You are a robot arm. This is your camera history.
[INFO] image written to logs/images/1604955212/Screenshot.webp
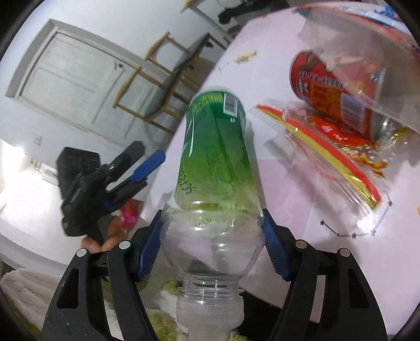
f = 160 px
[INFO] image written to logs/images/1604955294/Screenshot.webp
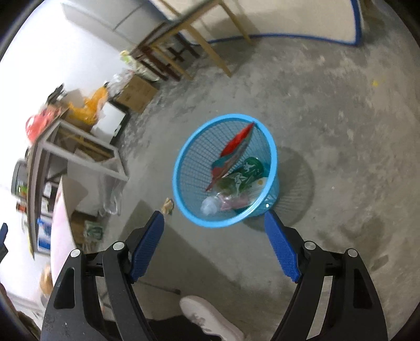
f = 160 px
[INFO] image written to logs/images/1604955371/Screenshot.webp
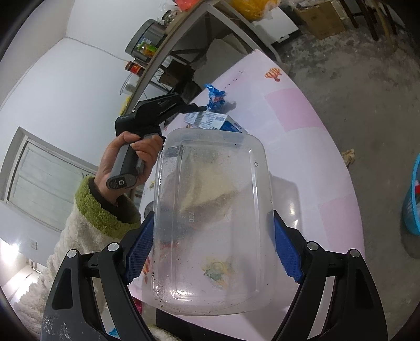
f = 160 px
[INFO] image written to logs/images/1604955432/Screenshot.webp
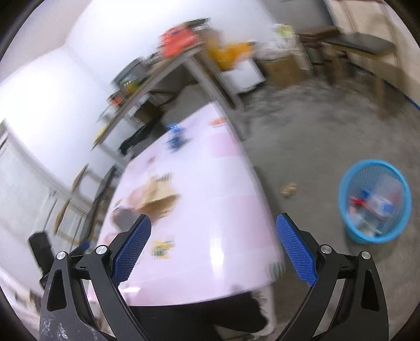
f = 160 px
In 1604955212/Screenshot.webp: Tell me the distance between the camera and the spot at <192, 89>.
128.7 cm
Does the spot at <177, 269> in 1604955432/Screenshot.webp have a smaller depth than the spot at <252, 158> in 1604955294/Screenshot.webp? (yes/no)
Yes
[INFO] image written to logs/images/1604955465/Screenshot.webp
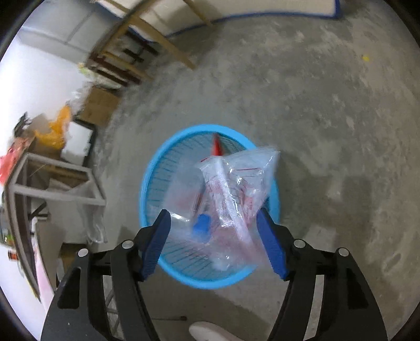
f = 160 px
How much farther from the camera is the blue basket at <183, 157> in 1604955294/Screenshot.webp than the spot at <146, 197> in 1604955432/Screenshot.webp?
9.8 cm
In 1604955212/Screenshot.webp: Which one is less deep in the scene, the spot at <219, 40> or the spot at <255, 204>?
The spot at <255, 204>
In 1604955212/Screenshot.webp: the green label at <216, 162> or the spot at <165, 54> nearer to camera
The green label at <216, 162>
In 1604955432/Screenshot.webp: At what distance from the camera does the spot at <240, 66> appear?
137.0 cm
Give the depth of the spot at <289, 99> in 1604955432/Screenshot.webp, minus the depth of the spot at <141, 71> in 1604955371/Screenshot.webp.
29.7 cm
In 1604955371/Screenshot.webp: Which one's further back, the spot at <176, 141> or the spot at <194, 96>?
The spot at <194, 96>
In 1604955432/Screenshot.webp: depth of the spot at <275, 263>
18.4 cm
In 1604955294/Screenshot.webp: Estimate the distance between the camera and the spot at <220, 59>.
65.4 cm
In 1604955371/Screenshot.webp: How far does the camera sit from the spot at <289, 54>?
90.1 cm
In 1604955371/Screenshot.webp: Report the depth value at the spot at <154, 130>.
27.2 cm
